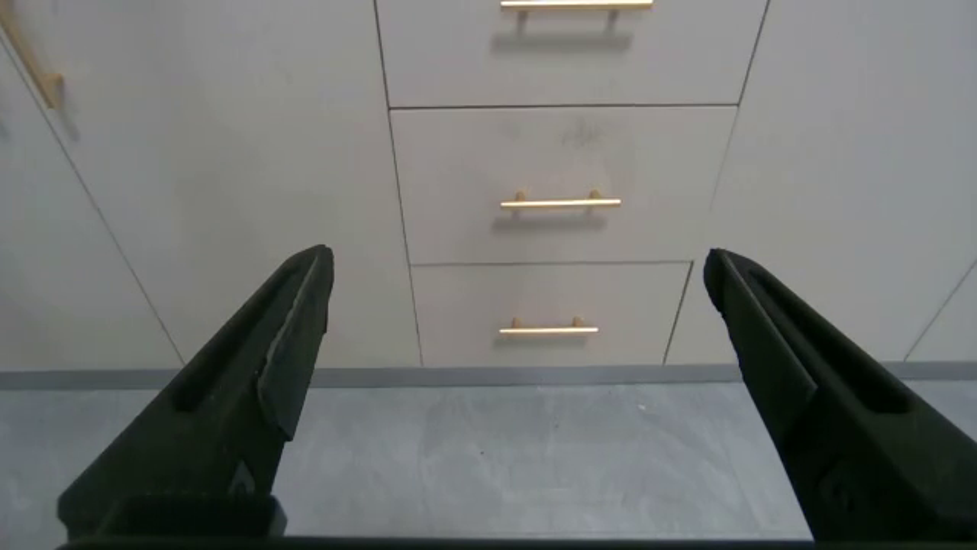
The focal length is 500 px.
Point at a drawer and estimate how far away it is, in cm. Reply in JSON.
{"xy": [622, 298], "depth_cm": 75.6}
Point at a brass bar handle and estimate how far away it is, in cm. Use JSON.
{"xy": [596, 200], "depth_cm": 63.8}
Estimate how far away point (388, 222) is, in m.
0.672
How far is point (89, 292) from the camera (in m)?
0.760
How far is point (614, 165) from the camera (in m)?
0.614
